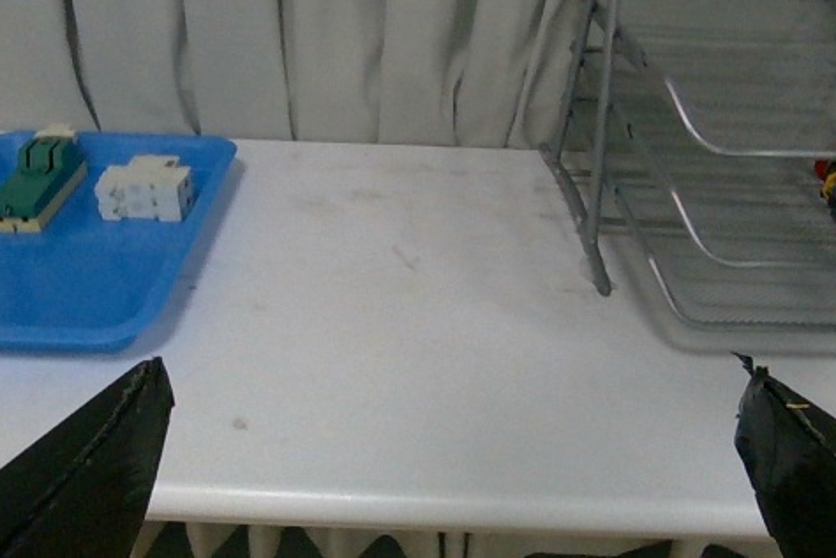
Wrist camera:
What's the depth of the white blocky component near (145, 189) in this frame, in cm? Approx. 62.7 cm
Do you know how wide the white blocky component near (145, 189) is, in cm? Approx. 8.4 cm
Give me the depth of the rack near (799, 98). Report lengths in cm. Approx. 69.3 cm
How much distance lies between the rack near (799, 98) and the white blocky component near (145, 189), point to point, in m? Approx. 0.636 m
